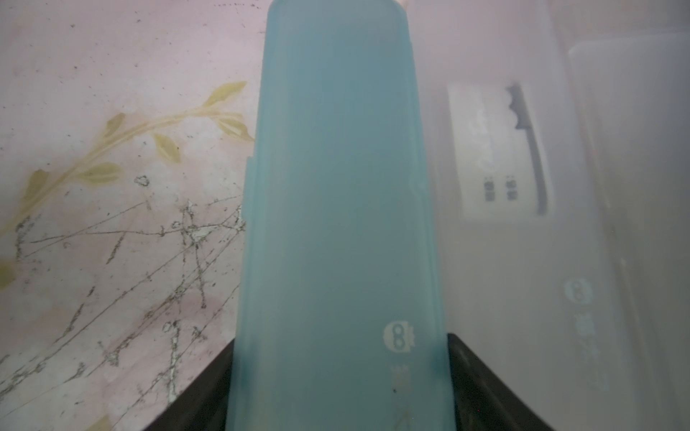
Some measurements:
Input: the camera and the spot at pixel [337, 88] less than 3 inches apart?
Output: no
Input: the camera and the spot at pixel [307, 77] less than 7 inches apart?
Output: yes
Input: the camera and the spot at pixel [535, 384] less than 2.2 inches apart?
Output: no
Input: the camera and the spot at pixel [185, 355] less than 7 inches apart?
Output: yes
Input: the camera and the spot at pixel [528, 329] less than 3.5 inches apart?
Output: no
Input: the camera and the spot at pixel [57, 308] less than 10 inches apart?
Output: yes
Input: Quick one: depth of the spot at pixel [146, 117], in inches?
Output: 6.1 inches
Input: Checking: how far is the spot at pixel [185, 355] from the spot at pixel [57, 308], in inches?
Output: 3.2 inches
